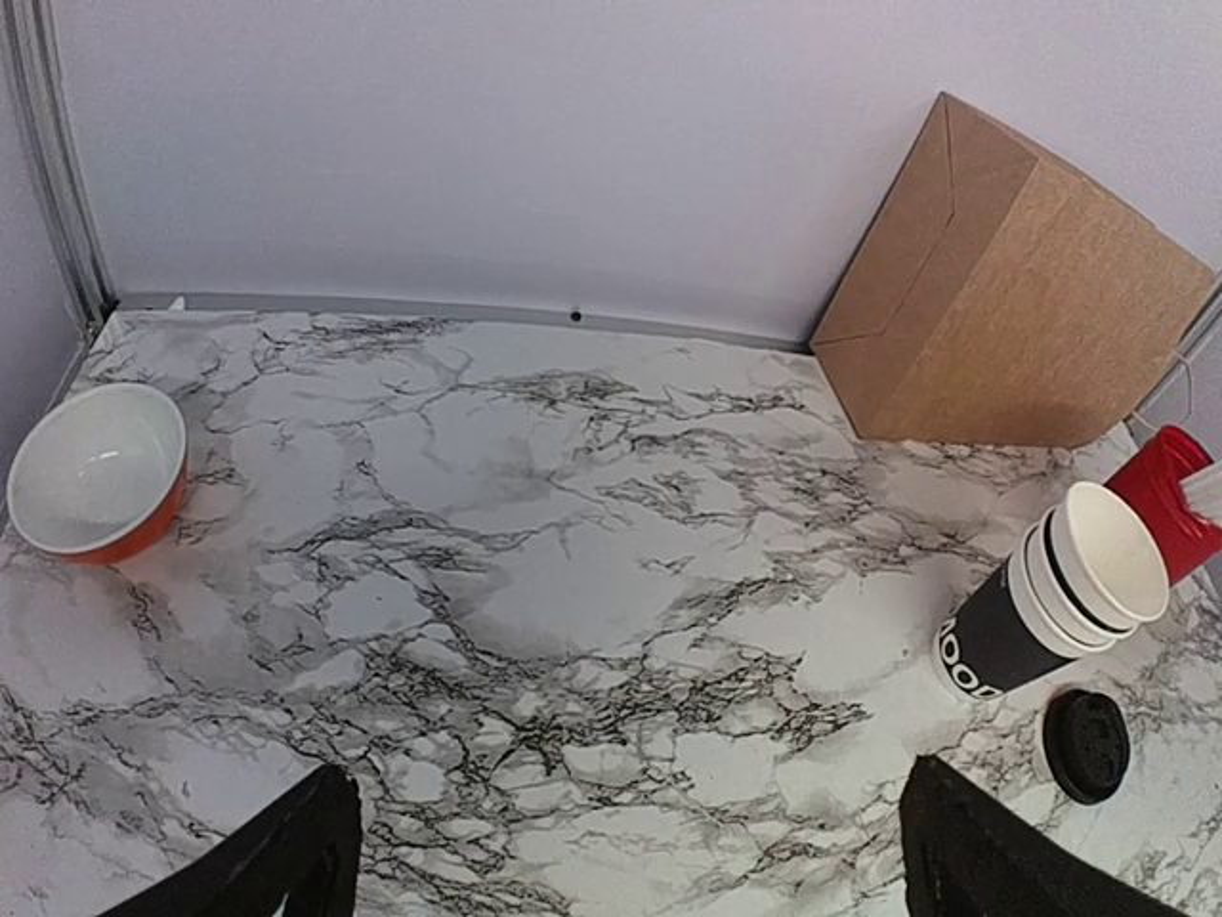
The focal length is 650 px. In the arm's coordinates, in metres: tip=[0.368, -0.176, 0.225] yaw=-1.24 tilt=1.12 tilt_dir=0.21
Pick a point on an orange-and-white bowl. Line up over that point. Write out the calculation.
Orange-and-white bowl: at (100, 469)
Where the gripper would land: (517, 873)
Gap right in the image ≈ -0.278 m
Gap up in the image ≈ 0.177 m
Image right, in the arm's axes = (cos(yaw), sin(yaw)) = (cos(-1.24), sin(-1.24)) = (0.325, -0.946)
Image up, in the arm's axes = (-sin(yaw), cos(yaw)) = (0.946, 0.325)
Move = gap right × image right + gap up × image up = -0.278 × (0.325, -0.946) + 0.177 × (0.946, 0.325) = (0.077, 0.321) m
Target = tip + move = (0.368, -0.176) + (0.077, 0.321) = (0.445, 0.145) m
Length of the move = √(0.077² + 0.321²) = 0.330 m
Lined up to begin with (within 0.02 m)? 0.330 ≥ 0.02, so no
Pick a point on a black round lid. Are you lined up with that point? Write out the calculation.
Black round lid: at (1083, 725)
Where the gripper would land: (517, 873)
Gap right in the image ≈ 0.378 m
Gap up in the image ≈ 0.060 m
Image right, in the arm's axes = (cos(yaw), sin(yaw)) = (cos(-1.24), sin(-1.24)) = (0.325, -0.946)
Image up, in the arm's axes = (-sin(yaw), cos(yaw)) = (0.946, 0.325)
Move = gap right × image right + gap up × image up = 0.378 × (0.325, -0.946) + 0.060 × (0.946, 0.325) = (0.180, -0.338) m
Target = tip + move = (0.368, -0.176) + (0.180, -0.338) = (0.548, -0.514) m
Length of the move = √(0.180² + (-0.338)²) = 0.383 m
Lined up (within 0.02 m)? 0.383 ≥ 0.02, so no
